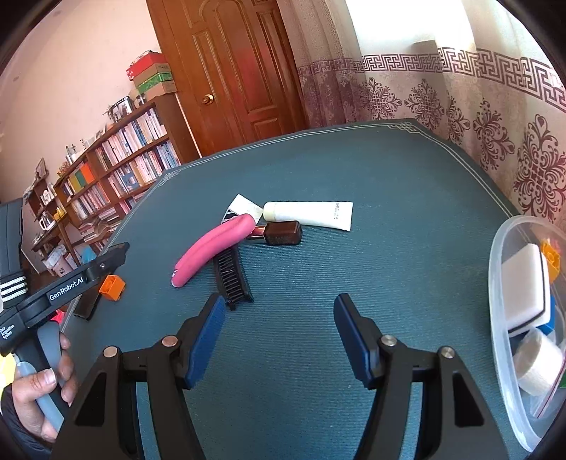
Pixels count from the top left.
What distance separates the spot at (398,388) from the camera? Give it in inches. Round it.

2in

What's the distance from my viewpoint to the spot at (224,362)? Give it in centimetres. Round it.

15cm

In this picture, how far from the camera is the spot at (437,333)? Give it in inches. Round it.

5in

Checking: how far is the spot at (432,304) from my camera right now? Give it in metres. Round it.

0.13m

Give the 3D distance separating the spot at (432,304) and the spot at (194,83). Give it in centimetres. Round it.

152cm

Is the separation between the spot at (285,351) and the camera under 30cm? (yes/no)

yes

